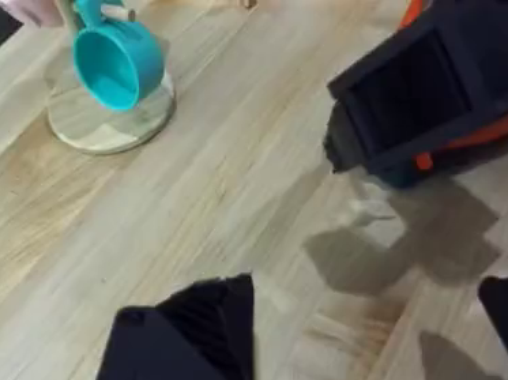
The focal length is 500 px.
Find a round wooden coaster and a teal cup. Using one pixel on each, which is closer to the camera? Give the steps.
Round wooden coaster: at (97, 130), depth ≈ 38.0 cm
Teal cup: at (117, 52), depth ≈ 33.6 cm
Compare the depths: 33.6 < 38.0
Answer: teal cup
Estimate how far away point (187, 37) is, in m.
0.426
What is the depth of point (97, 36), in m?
0.319
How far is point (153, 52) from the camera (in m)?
0.323
